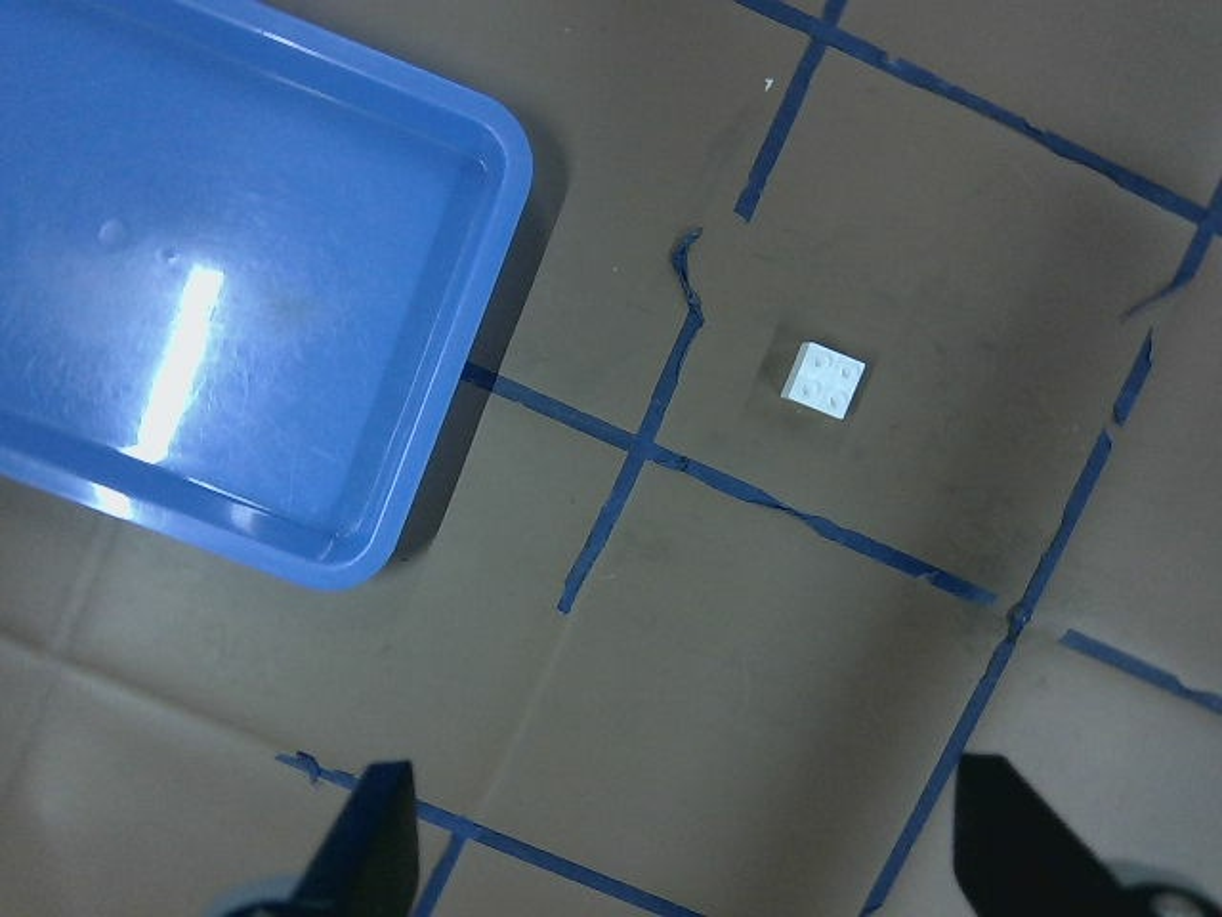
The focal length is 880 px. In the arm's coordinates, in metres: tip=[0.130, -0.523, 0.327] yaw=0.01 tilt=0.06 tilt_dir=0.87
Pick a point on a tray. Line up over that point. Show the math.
Tray: pixel (260, 214)
Spot straight below the gripper: (617, 533)
Offset right in the image ≈ -0.185 m
Offset up in the image ≈ 0.175 m
Image right, in the arm's axes = (cos(yaw), sin(yaw)) = (cos(0.01), sin(0.01)) = (1.000, 0.010)
Image up, in the arm's axes = (-sin(yaw), cos(yaw)) = (-0.010, 1.000)
Move = offset right × image right + offset up × image up = -0.185 × (1.000, 0.010) + 0.175 × (-0.010, 1.000) = (-0.187, 0.173) m
Target = tip + move = (0.130, -0.523) + (-0.187, 0.173) = (-0.057, -0.350) m
Distance to move = √((-0.187)² + 0.173²) = 0.255 m
Lined up before moving (within 0.02 m)? 0.255 ≥ 0.02, so no
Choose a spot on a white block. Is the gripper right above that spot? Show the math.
White block: pixel (825, 377)
Spot straight below the gripper: (617, 533)
Offset right in the image ≈ 0.111 m
Offset up in the image ≈ 0.084 m
Image right, in the arm's axes = (cos(yaw), sin(yaw)) = (cos(0.01), sin(0.01)) = (1.000, 0.010)
Image up, in the arm's axes = (-sin(yaw), cos(yaw)) = (-0.010, 1.000)
Move = offset right × image right + offset up × image up = 0.111 × (1.000, 0.010) + 0.084 × (-0.010, 1.000) = (0.110, 0.085) m
Target = tip + move = (0.130, -0.523) + (0.110, 0.085) = (0.240, -0.438) m
Distance to move = √(0.110² + 0.085²) = 0.139 m
Lined up (within 0.02 m)? 0.139 ≥ 0.02, so no
